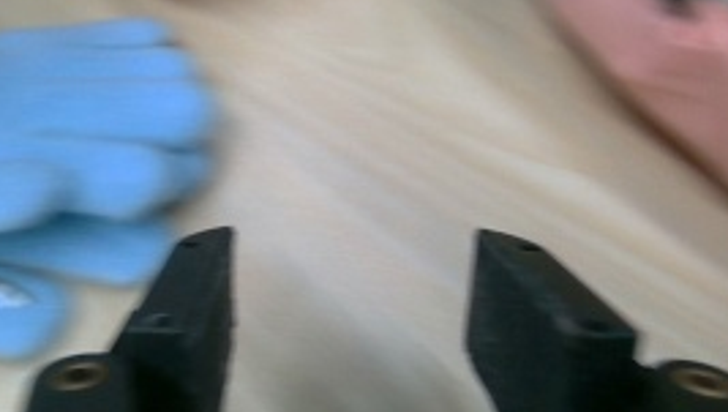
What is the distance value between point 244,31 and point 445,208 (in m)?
0.09

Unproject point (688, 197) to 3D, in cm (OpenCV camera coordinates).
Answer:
(7.6, -0.2, 15.1)

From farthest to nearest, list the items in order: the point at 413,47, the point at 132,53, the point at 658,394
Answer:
the point at 413,47 → the point at 132,53 → the point at 658,394

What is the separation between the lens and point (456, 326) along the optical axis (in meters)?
0.13

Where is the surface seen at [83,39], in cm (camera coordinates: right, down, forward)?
(-7.7, -4.6, 15.7)

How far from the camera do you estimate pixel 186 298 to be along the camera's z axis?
75 millimetres

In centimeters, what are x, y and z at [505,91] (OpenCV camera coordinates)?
(3.8, -3.1, 16.8)

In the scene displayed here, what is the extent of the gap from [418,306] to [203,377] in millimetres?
69

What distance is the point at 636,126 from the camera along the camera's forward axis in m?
0.16

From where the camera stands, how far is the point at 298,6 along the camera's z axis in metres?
0.19

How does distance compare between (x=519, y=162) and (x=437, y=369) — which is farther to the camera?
(x=519, y=162)

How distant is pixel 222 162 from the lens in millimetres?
153

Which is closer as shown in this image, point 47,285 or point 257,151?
point 47,285

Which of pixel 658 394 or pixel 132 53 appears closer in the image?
pixel 658 394

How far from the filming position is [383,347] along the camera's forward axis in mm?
128

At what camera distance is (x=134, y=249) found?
130 millimetres

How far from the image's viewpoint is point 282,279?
0.446 ft

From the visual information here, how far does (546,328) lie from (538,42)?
12.4cm

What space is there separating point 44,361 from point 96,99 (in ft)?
0.21

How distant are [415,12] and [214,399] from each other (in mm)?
141

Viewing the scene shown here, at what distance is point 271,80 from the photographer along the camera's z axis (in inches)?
6.67

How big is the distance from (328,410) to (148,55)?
0.10 meters

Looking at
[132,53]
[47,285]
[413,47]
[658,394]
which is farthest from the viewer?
[413,47]
